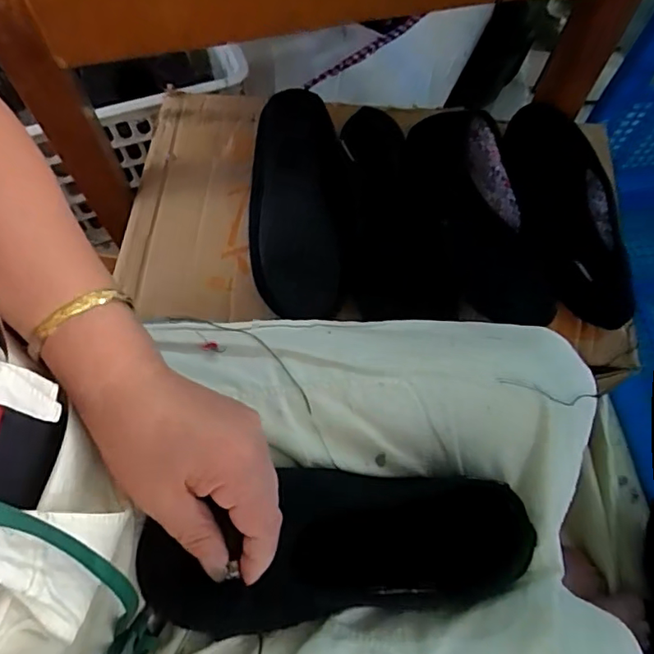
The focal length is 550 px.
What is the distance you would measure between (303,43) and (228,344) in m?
0.821

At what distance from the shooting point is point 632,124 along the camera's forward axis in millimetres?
790

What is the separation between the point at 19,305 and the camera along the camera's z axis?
0.926 ft

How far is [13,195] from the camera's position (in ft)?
0.940

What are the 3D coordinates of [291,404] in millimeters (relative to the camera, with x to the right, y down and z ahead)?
(-25, 54, 387)

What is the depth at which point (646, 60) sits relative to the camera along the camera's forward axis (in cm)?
68.0

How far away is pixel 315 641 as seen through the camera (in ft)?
1.087

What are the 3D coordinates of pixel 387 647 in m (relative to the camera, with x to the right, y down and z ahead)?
(0.036, 0.192, 0.332)

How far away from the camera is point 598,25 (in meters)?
0.558

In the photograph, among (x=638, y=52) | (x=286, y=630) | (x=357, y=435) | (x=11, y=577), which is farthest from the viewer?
(x=638, y=52)

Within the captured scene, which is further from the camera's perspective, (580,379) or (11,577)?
(580,379)

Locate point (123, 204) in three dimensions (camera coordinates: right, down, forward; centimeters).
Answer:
(-22.2, -13.4, 60.6)

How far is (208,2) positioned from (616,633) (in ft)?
1.737

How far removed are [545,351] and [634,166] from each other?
0.624 meters

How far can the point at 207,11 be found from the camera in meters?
0.433

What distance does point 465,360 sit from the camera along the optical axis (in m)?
0.404

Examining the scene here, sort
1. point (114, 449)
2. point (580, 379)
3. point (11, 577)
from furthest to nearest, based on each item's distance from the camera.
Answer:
point (580, 379)
point (114, 449)
point (11, 577)

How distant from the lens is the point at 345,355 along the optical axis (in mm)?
404

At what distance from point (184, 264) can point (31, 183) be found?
307 mm

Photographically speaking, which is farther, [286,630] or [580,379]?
[580,379]

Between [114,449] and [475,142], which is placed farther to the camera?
[475,142]

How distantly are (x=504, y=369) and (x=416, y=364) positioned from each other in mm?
64
